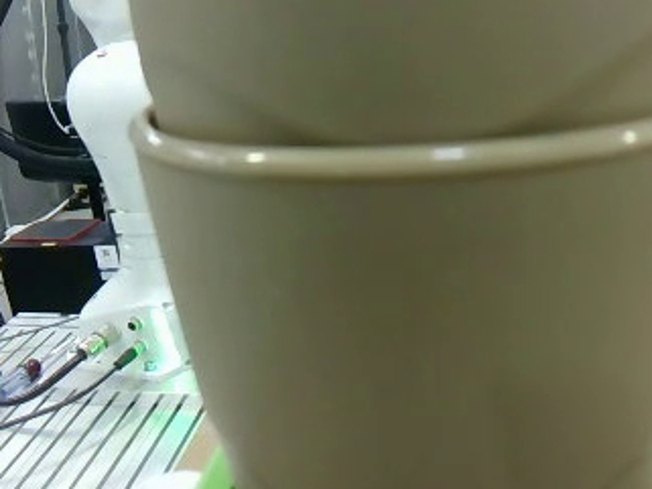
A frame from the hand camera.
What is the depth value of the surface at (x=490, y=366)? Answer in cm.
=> Roughly 7.0 centimeters
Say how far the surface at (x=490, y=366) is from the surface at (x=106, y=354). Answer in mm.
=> Roughly 845 millimeters
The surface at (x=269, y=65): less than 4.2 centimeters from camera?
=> No
